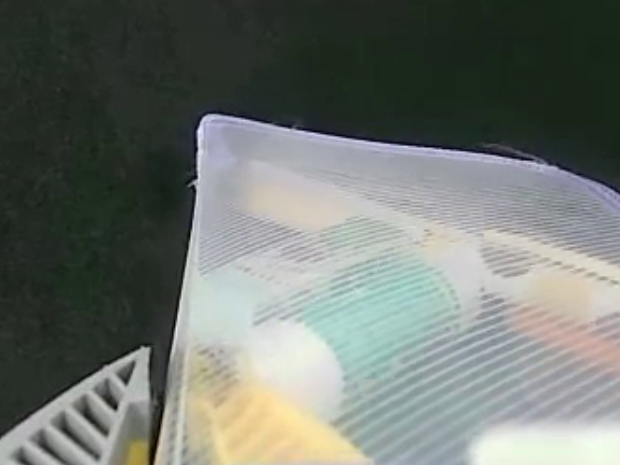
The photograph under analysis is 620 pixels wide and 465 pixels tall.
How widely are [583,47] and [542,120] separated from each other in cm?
3.2

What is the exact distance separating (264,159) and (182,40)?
82mm

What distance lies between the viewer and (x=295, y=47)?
31.0 centimetres

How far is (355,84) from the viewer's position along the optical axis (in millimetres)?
310

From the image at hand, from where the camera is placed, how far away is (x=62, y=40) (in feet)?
0.993

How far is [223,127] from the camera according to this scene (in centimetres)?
26.3

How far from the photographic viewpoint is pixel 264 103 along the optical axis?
0.306 meters

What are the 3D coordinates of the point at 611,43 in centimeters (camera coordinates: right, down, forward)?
(11.1, -7.0, 31.8)

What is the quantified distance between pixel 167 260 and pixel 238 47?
0.270ft

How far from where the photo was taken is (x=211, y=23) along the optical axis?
309 millimetres

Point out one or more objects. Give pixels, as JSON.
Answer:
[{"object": "pouch wall", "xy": [518, 247]}, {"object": "orange pen", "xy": [592, 342]}]

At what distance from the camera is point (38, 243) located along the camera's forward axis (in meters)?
0.291

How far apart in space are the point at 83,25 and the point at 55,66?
0.72 inches

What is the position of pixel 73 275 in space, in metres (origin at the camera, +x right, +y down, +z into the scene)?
(-0.083, 0.015, 0.291)

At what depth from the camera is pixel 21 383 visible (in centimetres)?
28.3
